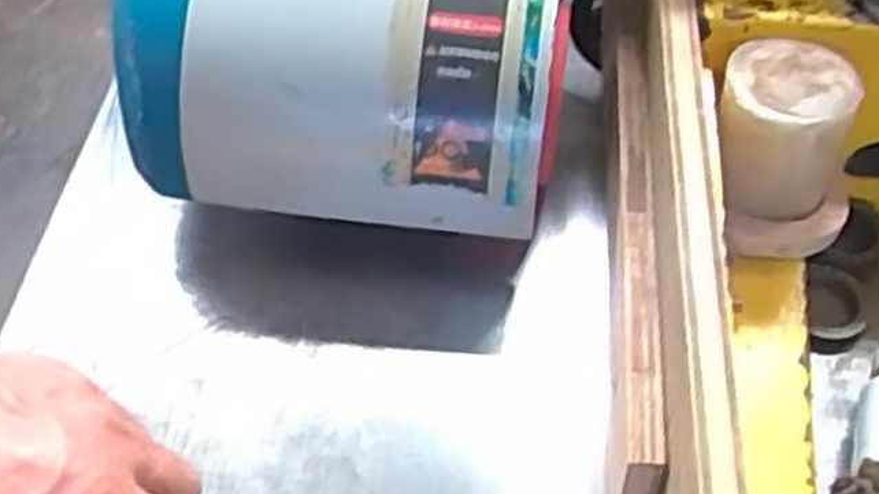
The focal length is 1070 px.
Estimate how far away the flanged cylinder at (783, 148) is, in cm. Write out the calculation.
Edge pixels: (795, 39), (767, 258)
True size ≈ 11.0 cm
Size in pixels = sqrt((795 - 767)^2 + (258 - 39)^2) = 221 px
Depth = focal length * true size / size in pixels = 1070 * 11.0 / 221 = 53.3 cm
